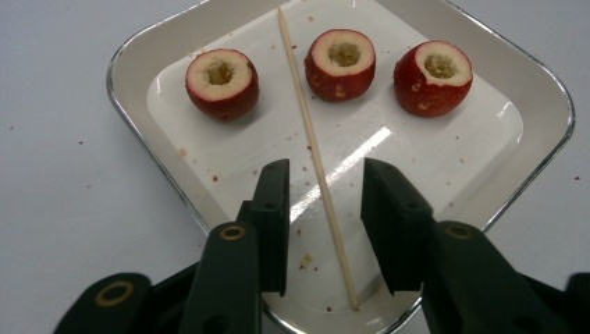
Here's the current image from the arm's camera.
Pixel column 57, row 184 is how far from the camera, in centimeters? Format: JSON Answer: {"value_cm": 12.0}
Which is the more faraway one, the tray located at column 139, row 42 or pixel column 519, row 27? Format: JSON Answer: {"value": "pixel column 519, row 27"}
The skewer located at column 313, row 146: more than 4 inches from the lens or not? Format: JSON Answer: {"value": true}
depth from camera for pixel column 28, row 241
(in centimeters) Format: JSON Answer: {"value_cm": 11.1}
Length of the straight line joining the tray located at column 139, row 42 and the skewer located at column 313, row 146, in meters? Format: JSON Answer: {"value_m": 0.088}
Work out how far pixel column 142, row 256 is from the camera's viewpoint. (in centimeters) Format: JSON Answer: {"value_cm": 10.9}
